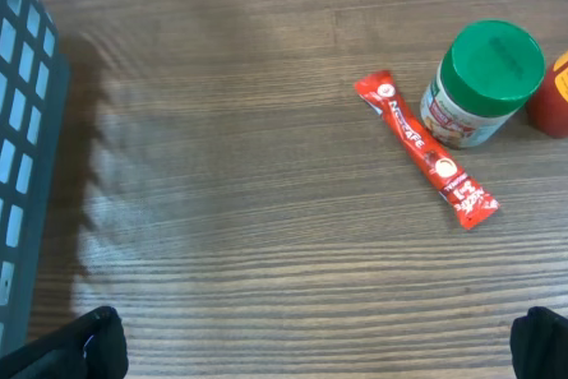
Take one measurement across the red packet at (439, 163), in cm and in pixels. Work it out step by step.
Physical span ≈ 15.0 cm
Edges: (369, 76), (483, 218)
Apparent span = √((483 - 369)² + (218 - 76)²) = 182 px
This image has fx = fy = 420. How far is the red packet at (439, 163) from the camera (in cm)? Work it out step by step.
Depth = focal length · physical span / apparent span = 420 · 15.0 / 182 = 34.6 cm
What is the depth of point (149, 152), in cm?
34.3
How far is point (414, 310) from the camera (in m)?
0.310
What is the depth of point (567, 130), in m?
0.341
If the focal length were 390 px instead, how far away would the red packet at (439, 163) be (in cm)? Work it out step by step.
Depth = focal length · physical span / apparent span = 390 · 15.0 / 182 = 32.1 cm
